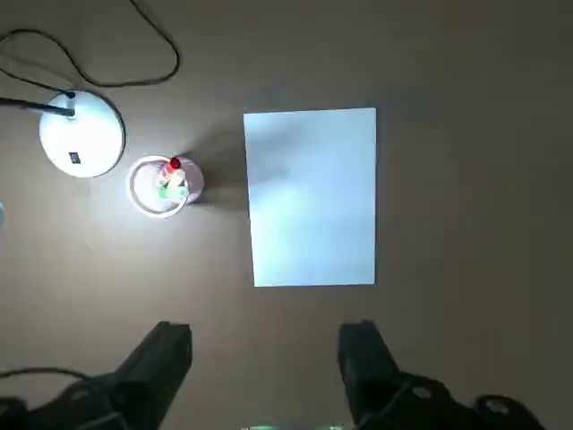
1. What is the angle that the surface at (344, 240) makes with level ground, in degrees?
0
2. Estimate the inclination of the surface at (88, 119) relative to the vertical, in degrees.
82
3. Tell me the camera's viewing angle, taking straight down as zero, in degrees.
11
